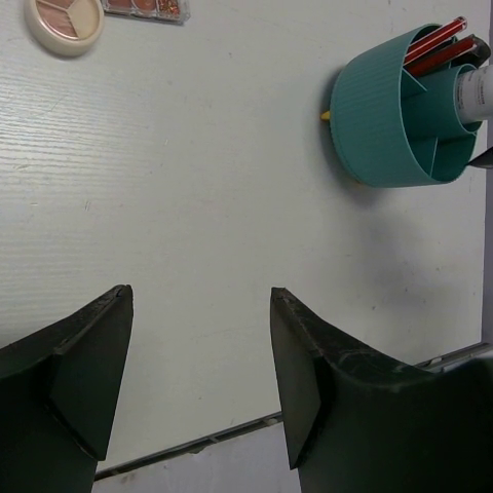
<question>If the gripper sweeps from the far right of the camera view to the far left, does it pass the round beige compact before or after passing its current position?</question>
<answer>After.</answer>
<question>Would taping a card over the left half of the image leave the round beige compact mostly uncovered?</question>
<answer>No.</answer>
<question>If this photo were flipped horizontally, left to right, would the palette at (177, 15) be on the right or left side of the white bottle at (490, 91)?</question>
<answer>Right.</answer>
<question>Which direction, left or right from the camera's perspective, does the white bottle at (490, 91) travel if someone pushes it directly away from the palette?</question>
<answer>Right.</answer>
